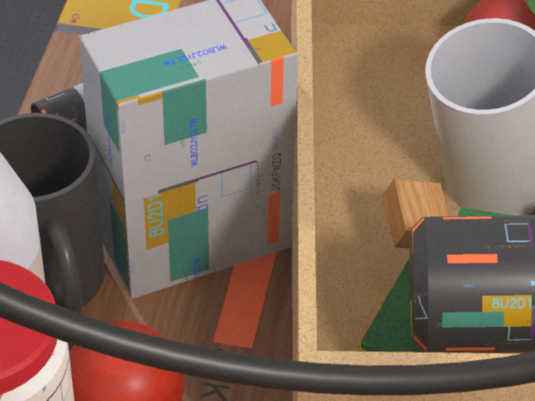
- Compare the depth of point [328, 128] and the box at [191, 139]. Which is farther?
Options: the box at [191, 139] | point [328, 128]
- point [328, 128]
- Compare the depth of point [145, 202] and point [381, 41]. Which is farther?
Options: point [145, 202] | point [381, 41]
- point [381, 41]
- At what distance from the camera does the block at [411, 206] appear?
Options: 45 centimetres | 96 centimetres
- 96 centimetres
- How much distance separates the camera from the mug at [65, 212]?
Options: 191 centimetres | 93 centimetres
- 93 centimetres
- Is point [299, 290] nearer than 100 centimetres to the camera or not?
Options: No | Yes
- Yes
